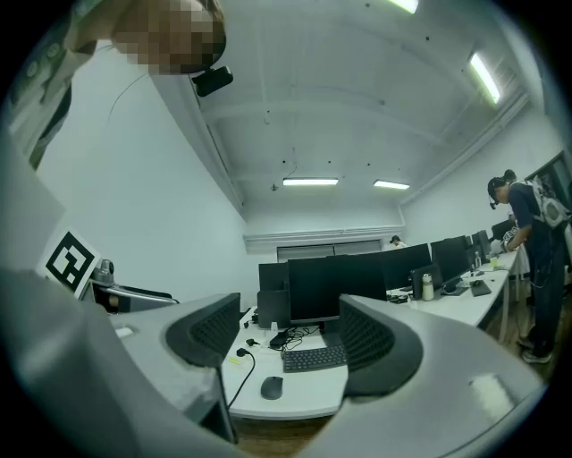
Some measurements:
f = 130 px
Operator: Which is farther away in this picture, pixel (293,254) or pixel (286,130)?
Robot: pixel (293,254)
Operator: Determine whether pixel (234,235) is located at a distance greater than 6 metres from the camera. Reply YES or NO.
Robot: NO
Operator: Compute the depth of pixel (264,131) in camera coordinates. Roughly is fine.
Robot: around 2.1 metres
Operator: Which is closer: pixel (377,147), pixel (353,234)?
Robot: pixel (377,147)
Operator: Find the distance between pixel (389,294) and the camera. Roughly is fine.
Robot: around 1.0 metres
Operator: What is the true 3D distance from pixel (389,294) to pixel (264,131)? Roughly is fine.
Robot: around 3.0 metres
